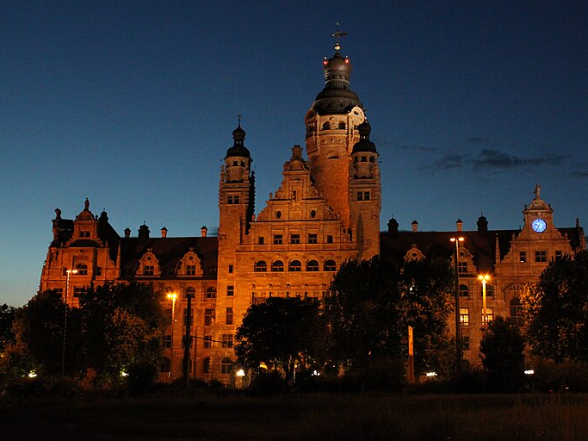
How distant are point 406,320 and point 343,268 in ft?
26.7

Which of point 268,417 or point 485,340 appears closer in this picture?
point 268,417

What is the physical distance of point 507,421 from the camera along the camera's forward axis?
21521mm

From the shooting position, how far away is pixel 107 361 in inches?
2990

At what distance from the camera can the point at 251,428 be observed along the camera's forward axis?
28858 mm

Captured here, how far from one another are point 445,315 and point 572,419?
2091 inches

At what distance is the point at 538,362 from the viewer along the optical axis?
187ft

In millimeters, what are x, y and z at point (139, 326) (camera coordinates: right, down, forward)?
(-14205, 9728, 77075)

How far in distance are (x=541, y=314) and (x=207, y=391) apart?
33.6 meters

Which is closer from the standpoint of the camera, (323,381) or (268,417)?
(268,417)

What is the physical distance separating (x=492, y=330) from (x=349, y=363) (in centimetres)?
2304

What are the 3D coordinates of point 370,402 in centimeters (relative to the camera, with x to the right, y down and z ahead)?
(271, 643, 2938)

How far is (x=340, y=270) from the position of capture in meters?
76.3

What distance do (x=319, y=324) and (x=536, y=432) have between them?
51.8m

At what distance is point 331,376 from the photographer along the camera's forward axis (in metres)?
52.2

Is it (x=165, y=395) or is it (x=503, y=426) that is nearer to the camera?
(x=503, y=426)

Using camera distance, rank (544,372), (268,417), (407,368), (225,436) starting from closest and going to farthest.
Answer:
(225,436) → (268,417) → (544,372) → (407,368)

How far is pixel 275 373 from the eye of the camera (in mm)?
50455

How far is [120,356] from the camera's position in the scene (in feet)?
249

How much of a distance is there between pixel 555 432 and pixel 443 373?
51195mm

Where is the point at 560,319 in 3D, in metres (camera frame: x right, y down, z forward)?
(22.99, 8.60, 71.66)

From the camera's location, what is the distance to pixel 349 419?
77.5 ft

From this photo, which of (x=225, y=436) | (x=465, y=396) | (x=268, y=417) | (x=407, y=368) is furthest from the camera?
(x=407, y=368)
